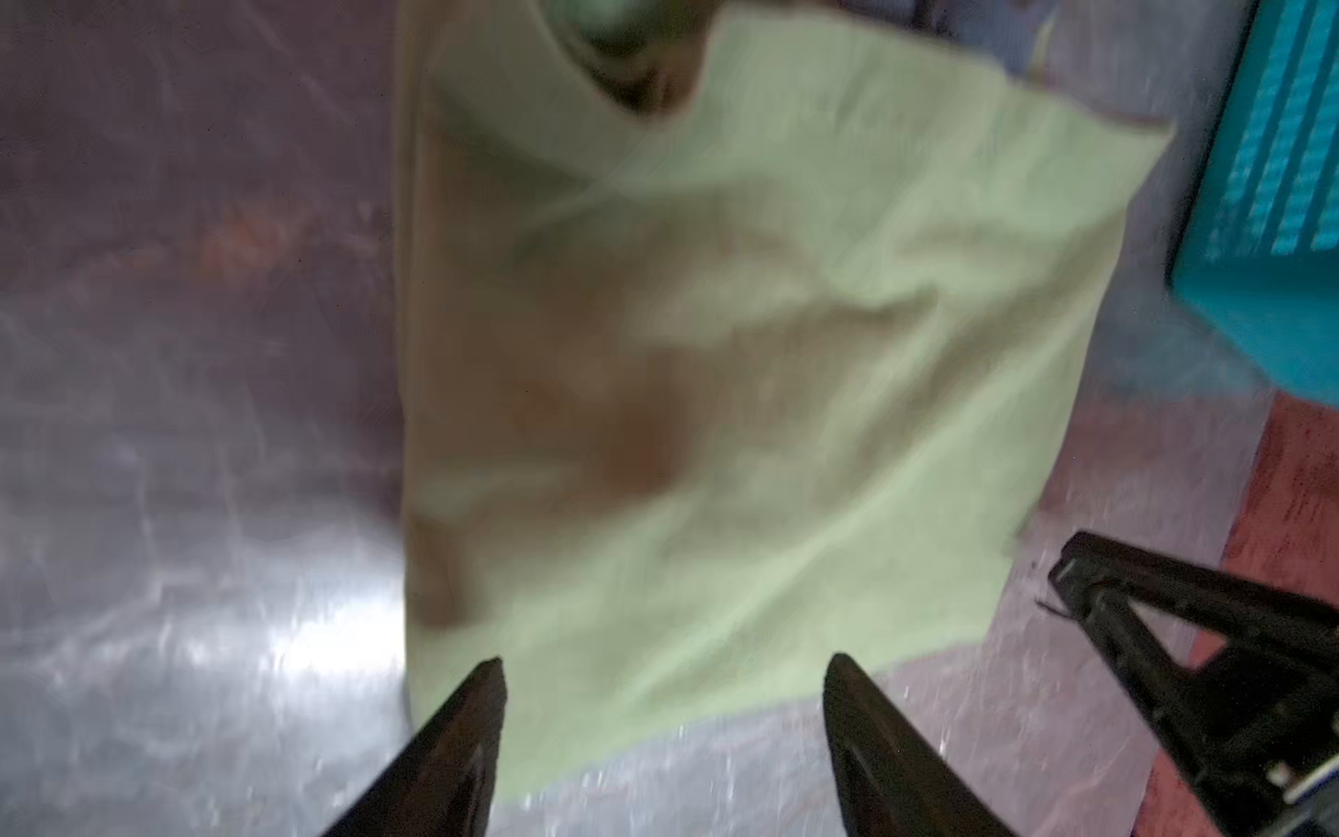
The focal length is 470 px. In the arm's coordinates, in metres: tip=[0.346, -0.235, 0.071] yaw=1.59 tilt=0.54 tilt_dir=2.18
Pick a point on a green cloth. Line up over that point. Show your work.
Green cloth: pixel (750, 309)
Spot straight below the gripper: (601, 599)
Gap right in the picture ≈ 0.042 m
Gap up in the picture ≈ 0.071 m
Picture right, in the arm's axes = (cos(yaw), sin(yaw)) = (cos(1.59), sin(1.59)) = (-0.019, 1.000)
Picture up, in the arm's axes = (-sin(yaw), cos(yaw)) = (-1.000, -0.019)
Move = gap right × picture right + gap up × picture up = 0.042 × (-0.019, 1.000) + 0.071 × (-1.000, -0.019) = (-0.072, 0.041) m
Goal = tip + move = (0.346, -0.235) + (-0.072, 0.041) = (0.274, -0.194) m
Length of the move = √((-0.072)² + 0.041²) = 0.083 m
Lined up before moving (within 0.02 m)? 0.083 ≥ 0.02, so no
